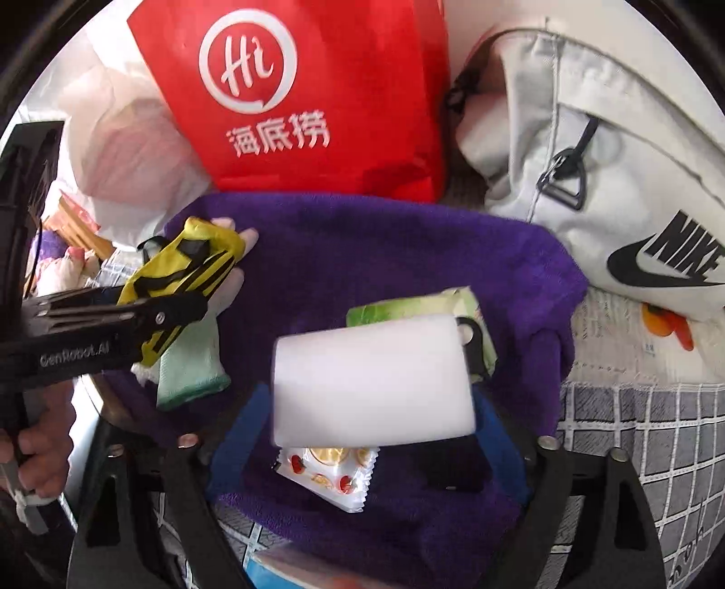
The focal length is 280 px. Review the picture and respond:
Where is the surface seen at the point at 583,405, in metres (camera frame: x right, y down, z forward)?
(0.131, 0.059, 0.126)

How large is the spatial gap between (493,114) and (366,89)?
0.087 meters

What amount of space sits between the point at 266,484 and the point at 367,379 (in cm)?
9.5

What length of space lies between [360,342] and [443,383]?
36mm

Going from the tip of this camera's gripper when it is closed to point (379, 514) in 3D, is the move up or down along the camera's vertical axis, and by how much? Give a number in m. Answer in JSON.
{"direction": "down", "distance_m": 0.072}

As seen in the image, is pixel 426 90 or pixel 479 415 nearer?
pixel 479 415

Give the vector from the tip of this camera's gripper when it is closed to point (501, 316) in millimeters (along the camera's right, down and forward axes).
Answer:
(79, -32, 26)

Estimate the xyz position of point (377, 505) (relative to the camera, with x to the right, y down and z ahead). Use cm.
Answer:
(0.5, 10.4, 12.1)

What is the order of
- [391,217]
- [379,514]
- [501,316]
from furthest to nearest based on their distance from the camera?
[391,217] → [501,316] → [379,514]

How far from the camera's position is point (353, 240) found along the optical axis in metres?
0.206

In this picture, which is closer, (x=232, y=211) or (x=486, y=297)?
(x=486, y=297)

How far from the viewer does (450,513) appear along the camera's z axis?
110 mm

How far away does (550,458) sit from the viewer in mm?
60

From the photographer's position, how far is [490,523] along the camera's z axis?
0.092m

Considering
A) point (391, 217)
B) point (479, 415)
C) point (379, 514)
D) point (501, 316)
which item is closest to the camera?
point (479, 415)

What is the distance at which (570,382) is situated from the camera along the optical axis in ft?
0.449

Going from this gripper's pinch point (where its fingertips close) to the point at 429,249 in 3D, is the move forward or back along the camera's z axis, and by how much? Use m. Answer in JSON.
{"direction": "forward", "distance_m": 0.056}

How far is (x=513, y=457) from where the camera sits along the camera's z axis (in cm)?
6.7

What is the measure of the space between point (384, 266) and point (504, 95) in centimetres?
14.9

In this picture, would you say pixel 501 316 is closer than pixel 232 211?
Yes

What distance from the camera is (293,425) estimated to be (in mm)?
104

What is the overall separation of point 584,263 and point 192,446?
23.0 centimetres

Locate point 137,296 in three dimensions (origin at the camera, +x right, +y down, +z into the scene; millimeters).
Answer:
(-167, -9, 150)

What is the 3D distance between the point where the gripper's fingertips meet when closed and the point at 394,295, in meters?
0.069

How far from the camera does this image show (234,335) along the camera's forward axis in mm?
187

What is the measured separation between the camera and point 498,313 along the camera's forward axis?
0.513 ft
